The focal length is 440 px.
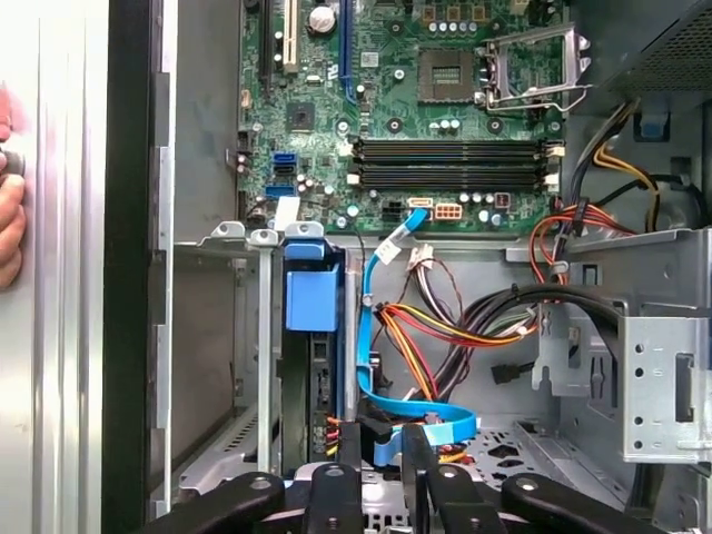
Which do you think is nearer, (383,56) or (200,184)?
(200,184)

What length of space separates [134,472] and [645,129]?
1.302ft

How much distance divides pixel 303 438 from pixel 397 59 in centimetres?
27.9

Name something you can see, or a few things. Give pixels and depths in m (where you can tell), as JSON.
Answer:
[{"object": "blue flat cable", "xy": [367, 335]}, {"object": "disk", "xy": [302, 384], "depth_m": 0.198}]

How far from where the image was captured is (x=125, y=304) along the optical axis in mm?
182

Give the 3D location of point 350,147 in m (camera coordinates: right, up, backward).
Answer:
(-0.004, 0.094, -0.329)

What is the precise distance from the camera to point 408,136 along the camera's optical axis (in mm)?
332

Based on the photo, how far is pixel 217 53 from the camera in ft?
0.975

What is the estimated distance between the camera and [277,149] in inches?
13.27

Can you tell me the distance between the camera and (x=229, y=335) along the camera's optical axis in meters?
0.338

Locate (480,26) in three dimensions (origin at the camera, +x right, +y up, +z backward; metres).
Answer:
(0.093, 0.186, -0.328)

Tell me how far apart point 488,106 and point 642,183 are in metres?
0.130

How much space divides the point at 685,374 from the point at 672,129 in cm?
23.8

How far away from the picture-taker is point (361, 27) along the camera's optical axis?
1.100 feet

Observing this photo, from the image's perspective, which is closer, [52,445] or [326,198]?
[326,198]

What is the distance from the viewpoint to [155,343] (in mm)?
187

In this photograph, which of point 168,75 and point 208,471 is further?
point 208,471

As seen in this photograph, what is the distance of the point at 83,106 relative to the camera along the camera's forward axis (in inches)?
14.34
